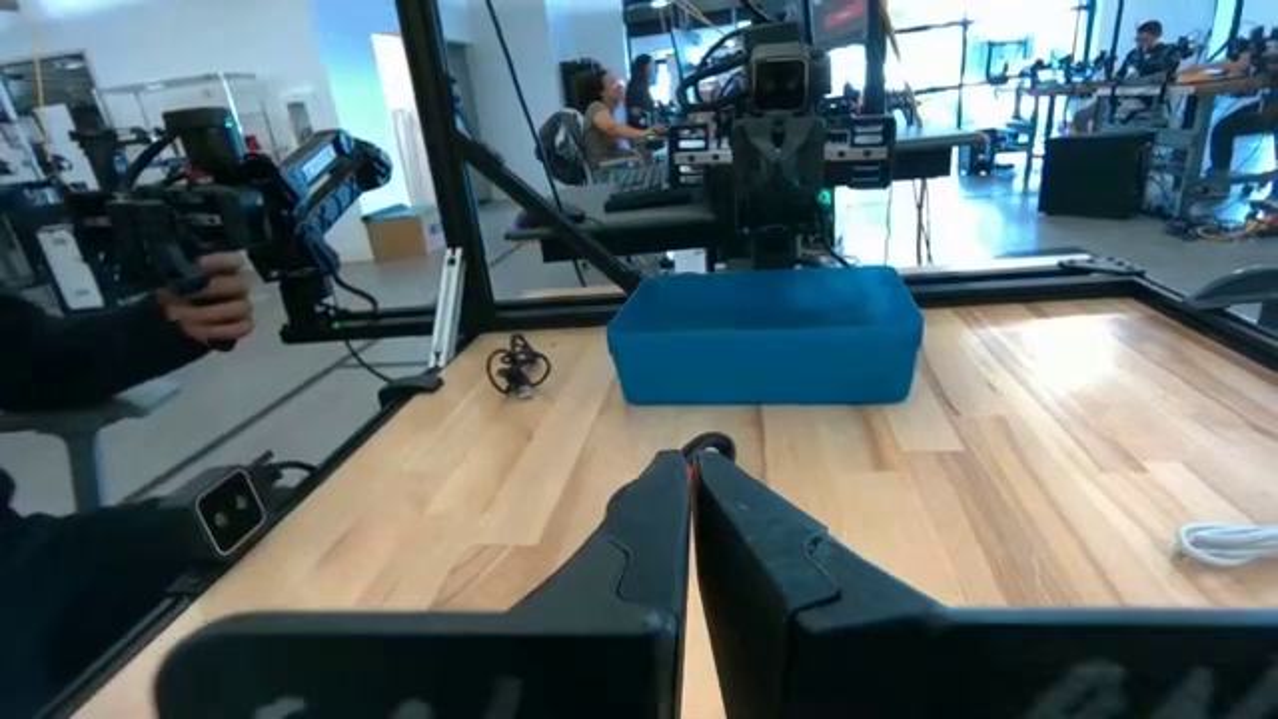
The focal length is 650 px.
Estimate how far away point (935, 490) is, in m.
0.404
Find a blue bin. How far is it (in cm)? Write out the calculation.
Position in the image: (787, 336)
Edge pixels: (608, 336), (921, 336)
Apparent size = 921 - 608 = 313 px
Actual size ~ 23.7 cm
Distance = focal length * actual size / apparent size = 650 * 23.7 / 313 = 49.2 cm
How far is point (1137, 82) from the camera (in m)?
3.567
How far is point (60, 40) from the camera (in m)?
3.607
